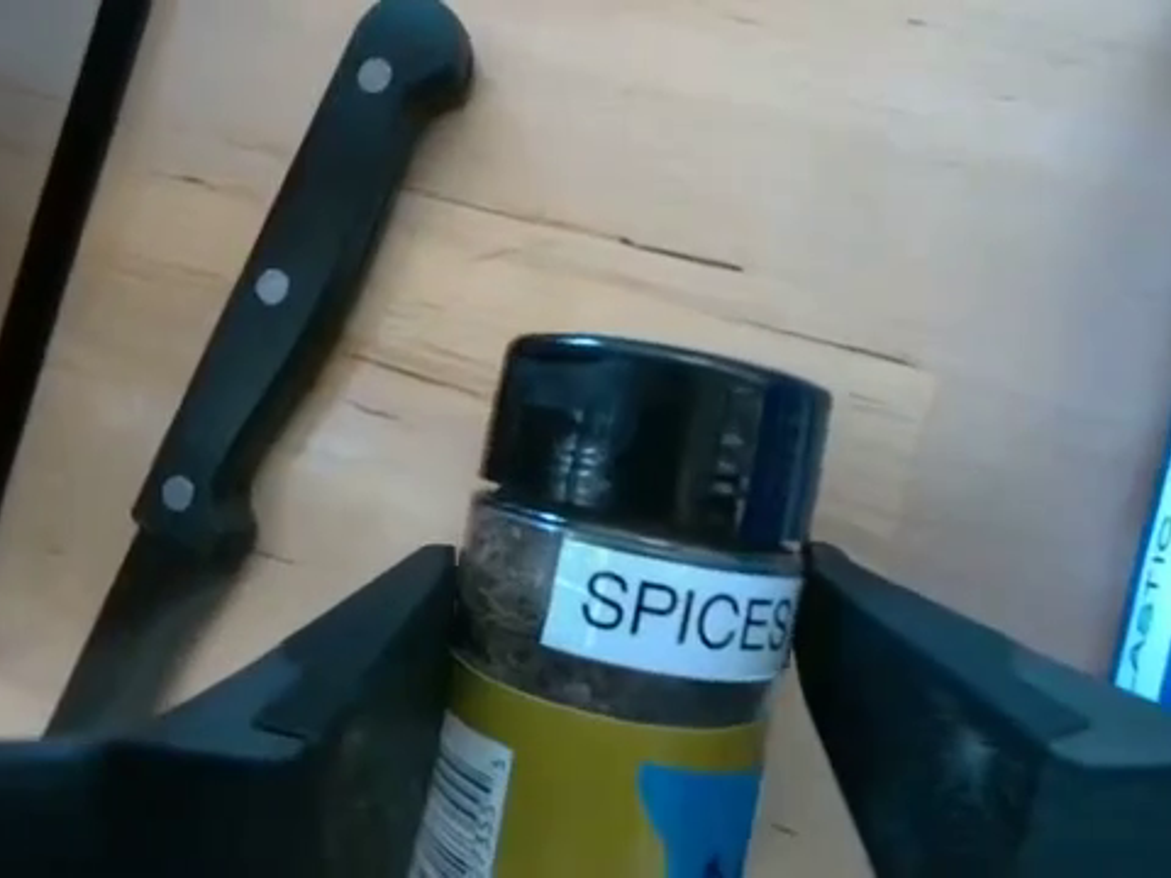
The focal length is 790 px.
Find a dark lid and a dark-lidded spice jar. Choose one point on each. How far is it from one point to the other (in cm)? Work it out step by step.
Dark lid: pixel (659, 437), depth ≈ 8.3 cm
Dark-lidded spice jar: pixel (642, 510), depth ≈ 8.3 cm
Difference across the image ≈ 0.8 cm
Depth difference = 8.3 - 8.3 = 0.0 cm
Total distance = sqrt(difference across the image^2 + depth difference^2) = sqrt(0.8^2 + 0.0^2) = 0.8 cm
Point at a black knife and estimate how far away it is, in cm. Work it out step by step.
Pixel: (403, 71)
Edges: (205, 350), (302, 396)
Size in the image = sqrt((302 - 205)^2 + (396 - 350)^2) = 107 px
True size ≈ 1.8 cm
Depth = focal length * true size / size in the image = 790 * 1.8 / 107 = 13.3 cm
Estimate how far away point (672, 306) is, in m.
0.131
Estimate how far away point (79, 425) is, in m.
0.155
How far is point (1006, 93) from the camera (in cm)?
12.1
